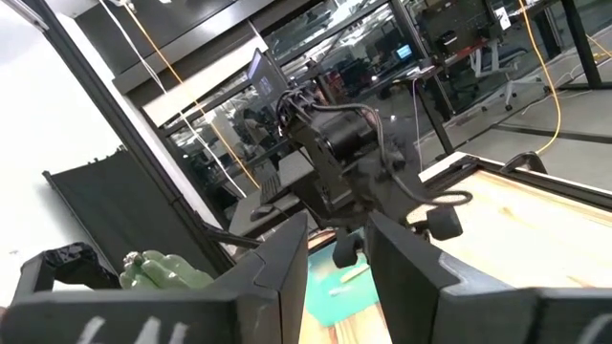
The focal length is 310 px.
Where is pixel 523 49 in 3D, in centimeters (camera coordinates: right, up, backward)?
(234.6, 136.8, -341.6)

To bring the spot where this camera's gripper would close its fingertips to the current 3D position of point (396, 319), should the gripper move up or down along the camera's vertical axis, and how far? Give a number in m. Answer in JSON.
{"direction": "down", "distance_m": 0.020}

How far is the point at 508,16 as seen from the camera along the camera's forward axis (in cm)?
227.1

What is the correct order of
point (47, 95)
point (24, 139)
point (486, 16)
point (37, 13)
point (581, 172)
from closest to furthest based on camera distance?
point (37, 13) < point (581, 172) < point (486, 16) < point (24, 139) < point (47, 95)

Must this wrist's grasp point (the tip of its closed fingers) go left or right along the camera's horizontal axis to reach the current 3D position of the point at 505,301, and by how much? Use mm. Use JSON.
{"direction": "right", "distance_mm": 17}

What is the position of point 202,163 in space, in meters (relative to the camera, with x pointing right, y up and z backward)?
(-1.424, 0.105, -3.993)

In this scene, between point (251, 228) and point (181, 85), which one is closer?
point (251, 228)

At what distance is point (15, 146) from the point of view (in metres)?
2.755

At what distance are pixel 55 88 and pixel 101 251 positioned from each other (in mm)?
1966

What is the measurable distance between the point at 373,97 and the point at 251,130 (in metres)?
1.483

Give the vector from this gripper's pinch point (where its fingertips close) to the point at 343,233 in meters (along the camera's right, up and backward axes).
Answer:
(0.037, -0.075, -0.362)

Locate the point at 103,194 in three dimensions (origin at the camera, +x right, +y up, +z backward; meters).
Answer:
(-2.052, -0.221, -3.015)

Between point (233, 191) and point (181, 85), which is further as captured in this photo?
point (233, 191)

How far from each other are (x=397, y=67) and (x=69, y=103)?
3.759 m

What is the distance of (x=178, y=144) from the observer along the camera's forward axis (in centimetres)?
390.5

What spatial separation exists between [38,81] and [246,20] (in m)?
2.288

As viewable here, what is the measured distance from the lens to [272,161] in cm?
380.2

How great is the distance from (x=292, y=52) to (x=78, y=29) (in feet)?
7.634

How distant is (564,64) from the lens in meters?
3.575

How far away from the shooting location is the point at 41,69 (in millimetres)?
3322

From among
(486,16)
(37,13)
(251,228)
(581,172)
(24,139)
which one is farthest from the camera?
(24,139)

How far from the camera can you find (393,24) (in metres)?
3.577

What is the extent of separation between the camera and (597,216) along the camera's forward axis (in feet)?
1.642

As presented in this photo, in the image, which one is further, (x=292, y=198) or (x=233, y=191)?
(x=233, y=191)

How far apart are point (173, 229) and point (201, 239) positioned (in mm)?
2795

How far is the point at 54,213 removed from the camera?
2797 mm

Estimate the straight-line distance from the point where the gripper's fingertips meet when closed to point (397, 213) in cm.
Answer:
31.9
